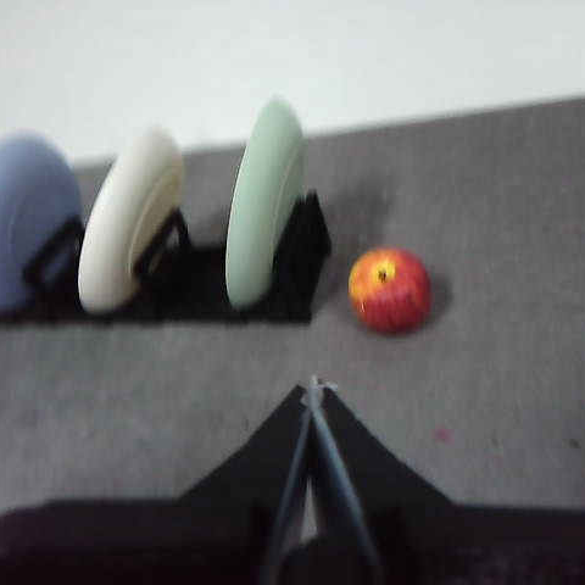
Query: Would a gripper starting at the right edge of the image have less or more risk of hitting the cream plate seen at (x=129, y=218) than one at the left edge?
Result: less
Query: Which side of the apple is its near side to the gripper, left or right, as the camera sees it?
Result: left
